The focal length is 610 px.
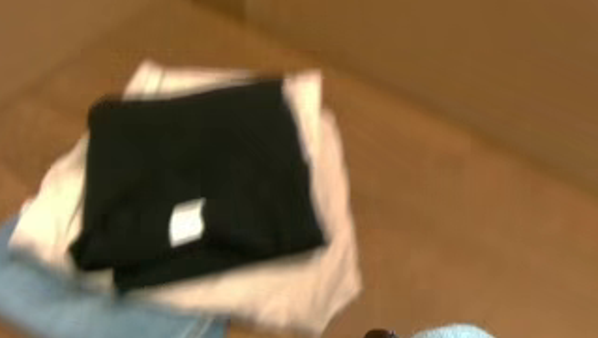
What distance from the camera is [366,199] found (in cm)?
73.6

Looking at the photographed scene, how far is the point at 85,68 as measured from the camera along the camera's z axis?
820mm

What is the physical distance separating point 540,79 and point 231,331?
18.29 inches

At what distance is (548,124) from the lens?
759 mm

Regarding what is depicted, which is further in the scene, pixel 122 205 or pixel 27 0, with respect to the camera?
pixel 27 0

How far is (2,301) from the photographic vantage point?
1.928ft

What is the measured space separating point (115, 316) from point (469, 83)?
0.50 m

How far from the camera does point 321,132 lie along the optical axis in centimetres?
72.9

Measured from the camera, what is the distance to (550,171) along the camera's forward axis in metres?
0.80

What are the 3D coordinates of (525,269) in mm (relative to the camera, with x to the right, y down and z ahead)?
(269, 120, 695)

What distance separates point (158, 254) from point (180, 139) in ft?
0.41

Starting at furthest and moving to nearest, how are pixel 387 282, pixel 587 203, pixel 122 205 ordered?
1. pixel 587 203
2. pixel 387 282
3. pixel 122 205

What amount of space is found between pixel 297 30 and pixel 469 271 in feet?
1.40

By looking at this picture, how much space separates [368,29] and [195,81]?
23.7 centimetres

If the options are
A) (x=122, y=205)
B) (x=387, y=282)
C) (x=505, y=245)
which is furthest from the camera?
(x=505, y=245)

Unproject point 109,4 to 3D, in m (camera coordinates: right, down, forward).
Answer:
(-0.240, -0.213, 0.839)

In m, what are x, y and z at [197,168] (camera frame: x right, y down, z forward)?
(-0.090, -0.001, 0.592)

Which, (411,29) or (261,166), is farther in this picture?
(411,29)

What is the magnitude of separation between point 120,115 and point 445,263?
37.9cm

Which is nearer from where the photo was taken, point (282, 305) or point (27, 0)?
point (282, 305)

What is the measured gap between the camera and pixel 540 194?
773mm

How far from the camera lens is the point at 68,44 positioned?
80.9 centimetres

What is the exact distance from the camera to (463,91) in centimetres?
79.7
